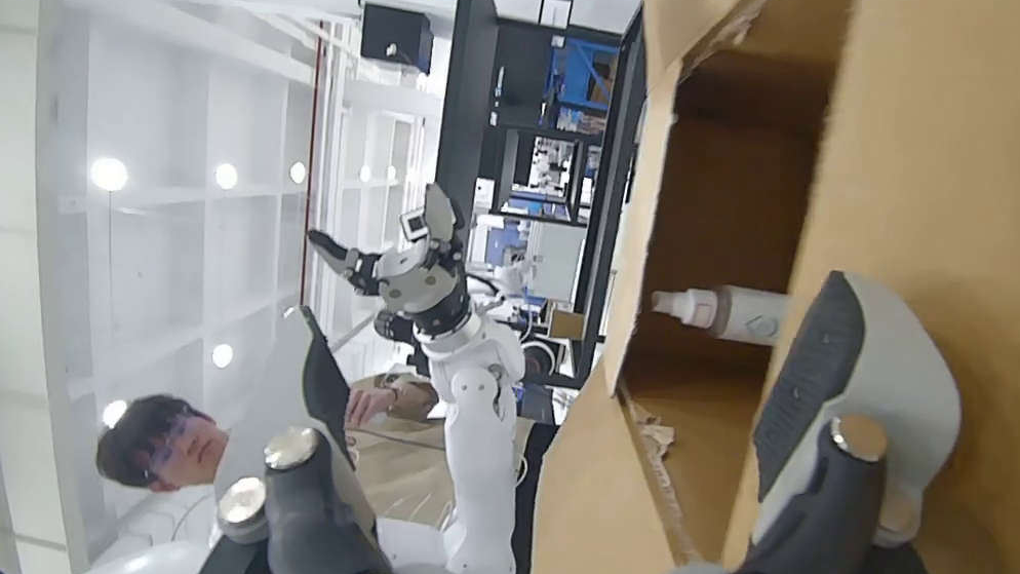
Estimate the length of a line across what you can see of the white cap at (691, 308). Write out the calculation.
True size ≈ 4.6 cm
Edge pixels: (654, 308), (716, 308)
Size in pixels = 716 − 654 = 62 px
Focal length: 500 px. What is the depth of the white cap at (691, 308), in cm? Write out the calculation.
Distance from the camera = focal length × true size / size in pixels = 500 × 4.6 / 62 = 37.1 cm
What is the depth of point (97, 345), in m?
3.326
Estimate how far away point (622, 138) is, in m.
0.947
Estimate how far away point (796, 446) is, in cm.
7.9
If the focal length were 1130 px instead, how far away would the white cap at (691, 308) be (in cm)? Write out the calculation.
Distance from the camera = focal length × true size / size in pixels = 1130 × 4.6 / 62 = 83.8 cm
